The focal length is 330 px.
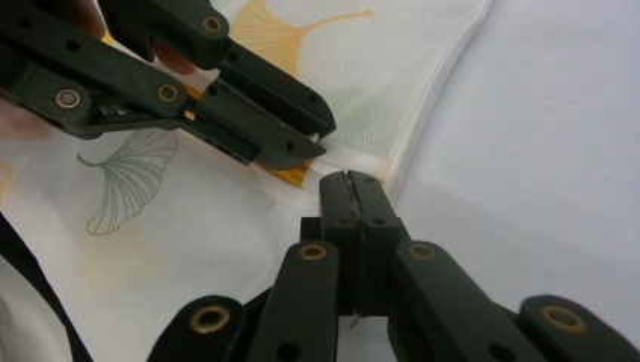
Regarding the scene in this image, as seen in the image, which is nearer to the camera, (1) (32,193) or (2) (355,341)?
(2) (355,341)

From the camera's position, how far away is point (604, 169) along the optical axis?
90mm

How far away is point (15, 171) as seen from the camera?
187mm

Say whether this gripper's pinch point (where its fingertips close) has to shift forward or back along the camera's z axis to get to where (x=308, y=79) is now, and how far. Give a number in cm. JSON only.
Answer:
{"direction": "forward", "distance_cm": 2.2}

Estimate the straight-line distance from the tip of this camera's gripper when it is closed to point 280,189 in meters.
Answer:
0.025

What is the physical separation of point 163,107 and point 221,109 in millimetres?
15

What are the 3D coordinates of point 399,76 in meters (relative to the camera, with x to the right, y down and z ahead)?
(0.030, -0.039, 0.122)

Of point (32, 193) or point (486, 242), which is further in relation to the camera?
point (32, 193)

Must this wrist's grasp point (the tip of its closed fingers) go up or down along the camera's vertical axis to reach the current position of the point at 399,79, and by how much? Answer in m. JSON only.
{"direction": "up", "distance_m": 0.044}

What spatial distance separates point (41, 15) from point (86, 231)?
101 mm

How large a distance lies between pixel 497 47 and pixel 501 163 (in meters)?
0.044

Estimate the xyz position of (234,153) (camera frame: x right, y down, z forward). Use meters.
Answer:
(-0.026, -0.008, 0.099)

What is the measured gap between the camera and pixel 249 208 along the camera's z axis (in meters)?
0.122

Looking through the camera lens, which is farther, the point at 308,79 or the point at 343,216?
the point at 308,79

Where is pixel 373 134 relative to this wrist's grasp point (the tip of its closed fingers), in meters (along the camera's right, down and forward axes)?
(0.010, -0.023, 0.003)

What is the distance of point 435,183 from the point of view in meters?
0.103

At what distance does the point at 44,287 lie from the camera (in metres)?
0.256

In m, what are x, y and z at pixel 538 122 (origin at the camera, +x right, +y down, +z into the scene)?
(0.067, -0.018, 0.100)

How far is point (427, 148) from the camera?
10.8 cm

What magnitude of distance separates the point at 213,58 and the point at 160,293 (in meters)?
0.087

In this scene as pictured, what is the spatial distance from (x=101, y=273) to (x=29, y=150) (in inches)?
4.32

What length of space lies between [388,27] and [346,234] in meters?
0.099

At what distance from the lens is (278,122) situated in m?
0.098

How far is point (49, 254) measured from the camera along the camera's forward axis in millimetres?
152

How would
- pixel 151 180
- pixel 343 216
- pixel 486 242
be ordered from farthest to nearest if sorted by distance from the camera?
pixel 151 180
pixel 486 242
pixel 343 216

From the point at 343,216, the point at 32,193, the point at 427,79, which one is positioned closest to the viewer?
the point at 343,216

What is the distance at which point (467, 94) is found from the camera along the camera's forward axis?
0.362 ft
